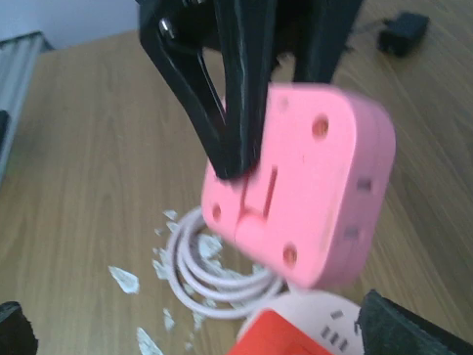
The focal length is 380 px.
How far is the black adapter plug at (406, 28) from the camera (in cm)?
42.6
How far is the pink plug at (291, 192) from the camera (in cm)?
11.1
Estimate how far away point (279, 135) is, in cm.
11.5
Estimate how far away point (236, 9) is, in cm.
11.4
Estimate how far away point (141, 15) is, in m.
0.159
